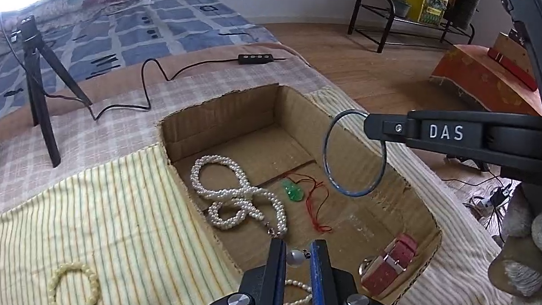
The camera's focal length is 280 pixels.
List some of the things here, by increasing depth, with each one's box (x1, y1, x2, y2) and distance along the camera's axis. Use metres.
red leather strap: [362, 234, 417, 296], 0.201 m
green jade pendant: [281, 178, 305, 202], 0.299 m
cardboard box: [493, 33, 534, 81], 1.211 m

